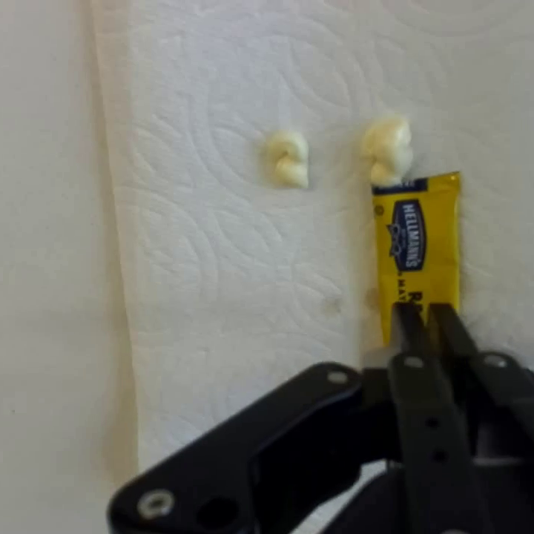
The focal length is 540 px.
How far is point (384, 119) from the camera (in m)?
0.171
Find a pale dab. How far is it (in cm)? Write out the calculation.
Location: (389, 151)
Endpoints: (384, 116), (390, 186)
Span in the image = sqrt((390 - 384)^2 + (186 - 116)^2) = 70 px
Real span ≈ 2.2 cm
Distance from the camera = focal length * real span / span in the image = 540 * 2.2 / 70 = 17.0 cm
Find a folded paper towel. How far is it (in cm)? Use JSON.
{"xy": [234, 334], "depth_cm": 20.1}
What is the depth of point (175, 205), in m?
0.185
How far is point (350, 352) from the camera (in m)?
0.203
